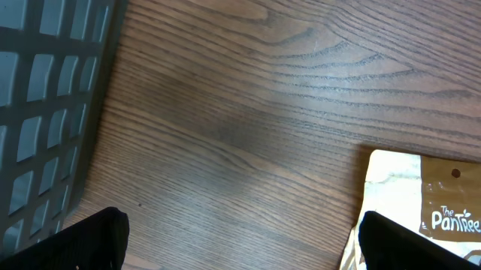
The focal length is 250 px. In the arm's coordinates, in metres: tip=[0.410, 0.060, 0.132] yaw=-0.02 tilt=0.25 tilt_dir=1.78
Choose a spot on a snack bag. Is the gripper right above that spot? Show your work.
Snack bag: at (423, 190)
Spot straight below the gripper: (249, 140)
Error right in the image ≈ 0.144 m
Error up in the image ≈ -0.031 m
Image right, in the arm's axes = (cos(yaw), sin(yaw)) = (cos(-0.02), sin(-0.02)) = (1.000, -0.020)
Image up, in the arm's axes = (-sin(yaw), cos(yaw)) = (0.020, 1.000)
Move = error right × image right + error up × image up = 0.144 × (1.000, -0.020) + (-0.031) × (0.020, 1.000) = (0.143, -0.034) m
Goal = tip + move = (0.410, 0.060) + (0.143, -0.034) = (0.553, 0.026) m
Length of the move = √(0.143² + (-0.034)²) = 0.147 m
Lined up (within 0.02 m)? 0.147 ≥ 0.02, so no
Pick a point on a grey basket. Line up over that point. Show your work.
Grey basket: at (58, 33)
Spot straight below the gripper: (249, 140)
Error right in the image ≈ -0.102 m
Error up in the image ≈ 0.079 m
Image right, in the arm's axes = (cos(yaw), sin(yaw)) = (cos(-0.02), sin(-0.02)) = (1.000, -0.020)
Image up, in the arm's axes = (-sin(yaw), cos(yaw)) = (0.020, 1.000)
Move = error right × image right + error up × image up = -0.102 × (1.000, -0.020) + 0.079 × (0.020, 1.000) = (-0.100, 0.081) m
Goal = tip + move = (0.410, 0.060) + (-0.100, 0.081) = (0.310, 0.141) m
Length of the move = √((-0.100)² + 0.081²) = 0.129 m
Lined up before moving (within 0.02 m)? 0.129 ≥ 0.02, so no
